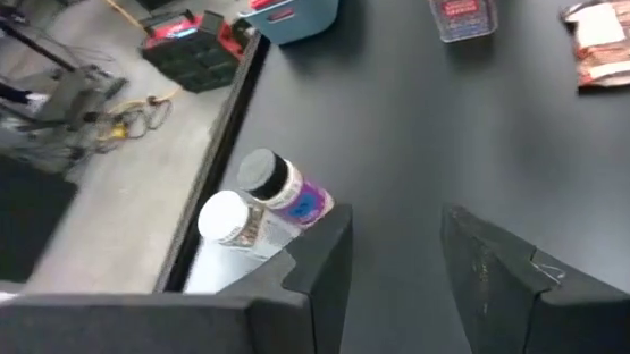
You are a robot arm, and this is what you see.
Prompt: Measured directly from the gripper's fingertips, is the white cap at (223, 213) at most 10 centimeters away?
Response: No.

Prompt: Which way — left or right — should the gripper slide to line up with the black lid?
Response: Left.

